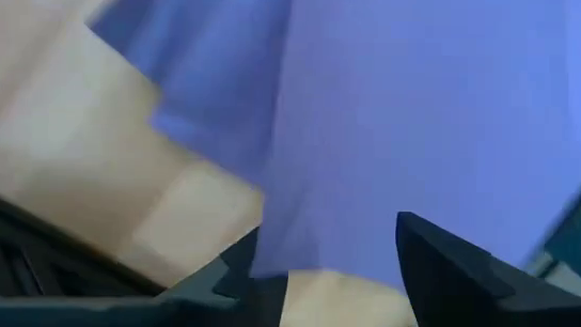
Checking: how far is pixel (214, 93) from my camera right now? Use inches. 5.5 in
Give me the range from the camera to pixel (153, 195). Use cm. 15.3 cm
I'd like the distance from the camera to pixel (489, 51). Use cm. 15.9 cm
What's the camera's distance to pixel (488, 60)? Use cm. 16.1 cm
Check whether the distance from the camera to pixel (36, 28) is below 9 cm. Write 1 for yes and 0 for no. 0
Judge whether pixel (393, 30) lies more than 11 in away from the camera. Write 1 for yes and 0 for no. 0
